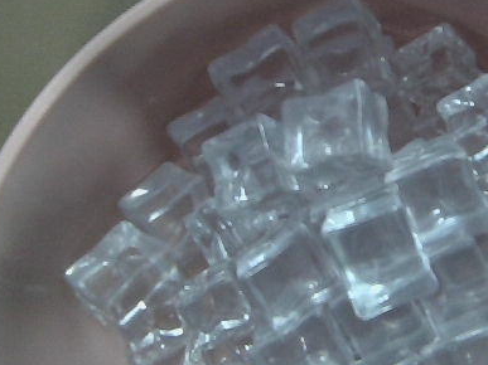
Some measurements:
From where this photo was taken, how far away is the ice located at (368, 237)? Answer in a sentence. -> Along the camera's viewing axis, the ice located at (368, 237) is 14.9cm out.
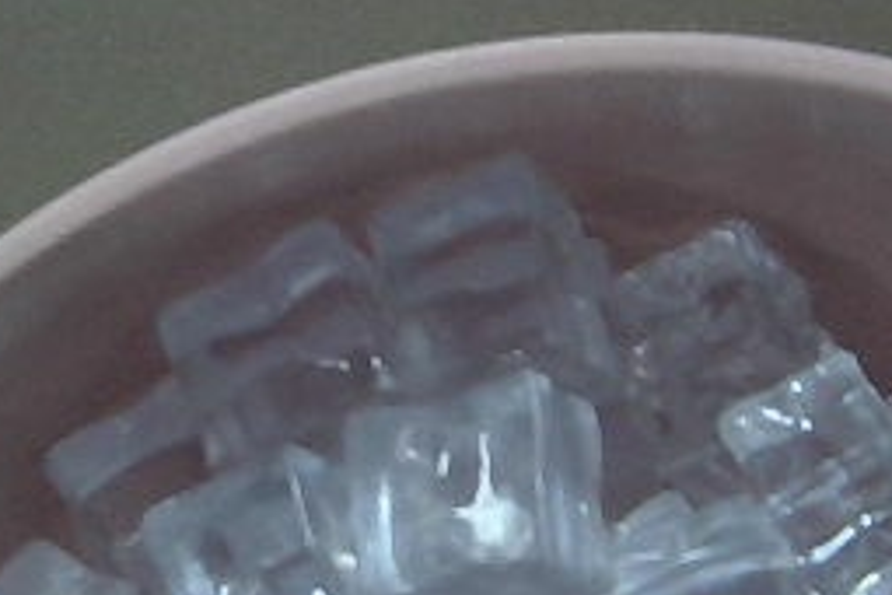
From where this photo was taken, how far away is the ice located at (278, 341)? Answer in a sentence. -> Along the camera's viewing axis, the ice located at (278, 341) is 18.7cm out.
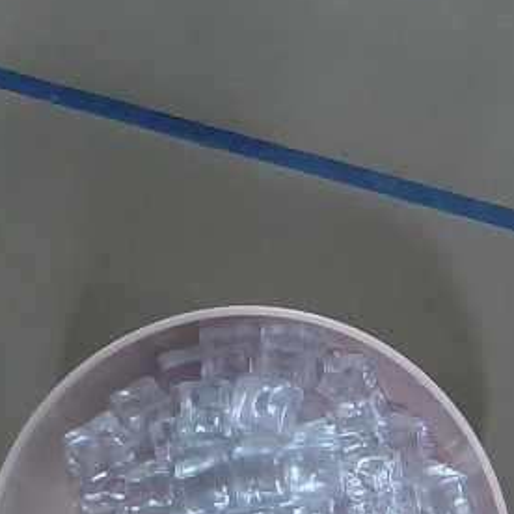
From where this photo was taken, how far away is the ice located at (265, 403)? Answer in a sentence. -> Along the camera's viewing axis, the ice located at (265, 403) is 35.7cm out.
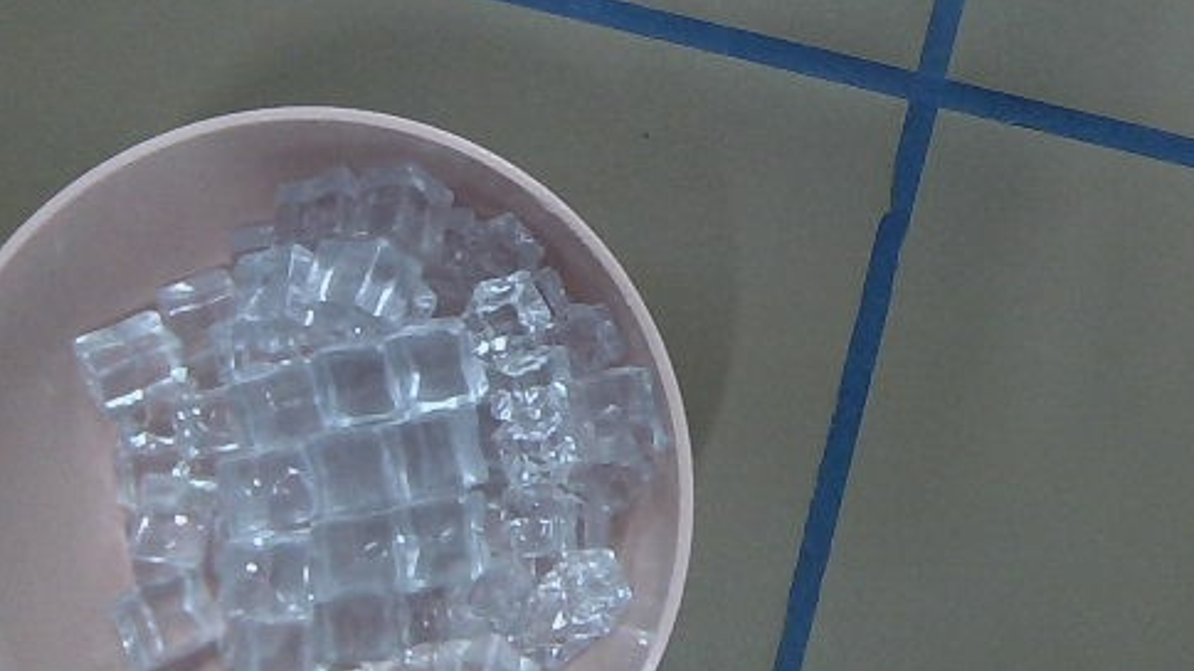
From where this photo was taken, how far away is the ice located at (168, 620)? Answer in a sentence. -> Along the camera's viewing axis, the ice located at (168, 620) is 33.9cm out.
